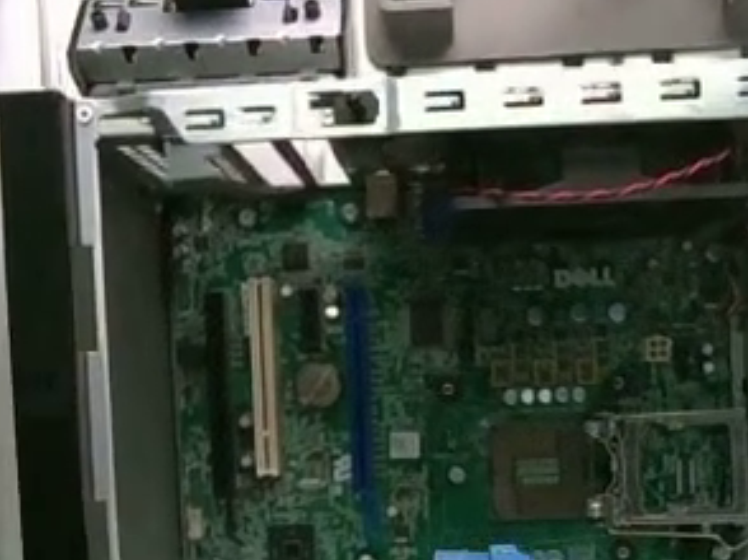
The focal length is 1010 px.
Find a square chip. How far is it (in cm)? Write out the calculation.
Pixel: (538, 456)
Edge pixels: (540, 421), (540, 520)
Apparent size = 520 - 421 = 99 px
Physical size ~ 4.4 cm
Depth = focal length * physical size / apparent size = 1010 * 4.4 / 99 = 44.9 cm
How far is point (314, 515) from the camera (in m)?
0.452
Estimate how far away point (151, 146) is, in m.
0.335
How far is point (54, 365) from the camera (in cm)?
29.3
